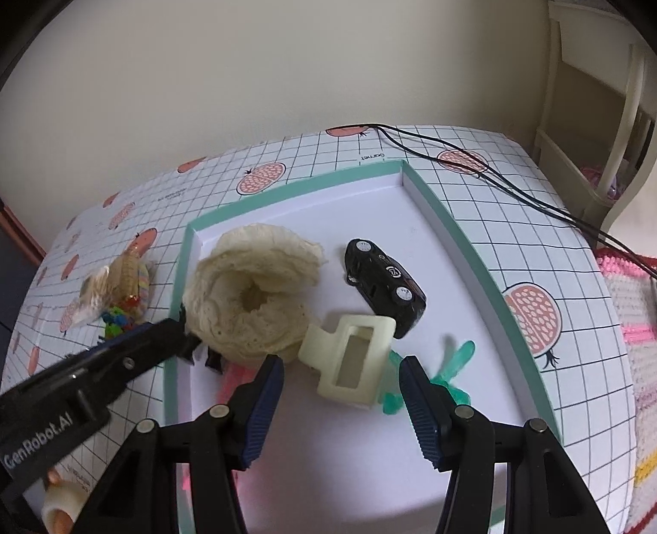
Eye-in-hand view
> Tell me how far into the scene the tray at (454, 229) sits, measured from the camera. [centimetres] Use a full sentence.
Measured from the camera, the tray at (454, 229) is 18.2 cm away.
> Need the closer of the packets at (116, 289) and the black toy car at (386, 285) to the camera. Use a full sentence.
Of the black toy car at (386, 285) and the packets at (116, 289), the one nearer the lens is the black toy car.
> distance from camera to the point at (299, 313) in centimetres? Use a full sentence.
The camera is separated from the point at (299, 313) by 15.4 cm.
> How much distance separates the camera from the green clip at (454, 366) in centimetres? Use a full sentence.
In this image, the depth of the green clip at (454, 366) is roughly 13.6 cm.
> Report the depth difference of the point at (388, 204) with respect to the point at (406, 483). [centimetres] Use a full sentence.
Measured from the camera, the point at (388, 204) sits behind the point at (406, 483) by 13.8 cm.
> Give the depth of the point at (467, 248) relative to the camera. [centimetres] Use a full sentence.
The estimated depth of the point at (467, 248) from the camera is 17.1 cm.
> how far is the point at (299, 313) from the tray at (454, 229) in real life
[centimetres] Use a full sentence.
Measured in 3D, the distance from the tray at (454, 229) to the point at (299, 313) is 12.9 cm.
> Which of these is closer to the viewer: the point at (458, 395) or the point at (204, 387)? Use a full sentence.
Between the point at (458, 395) and the point at (204, 387), the one closer to the camera is the point at (458, 395).
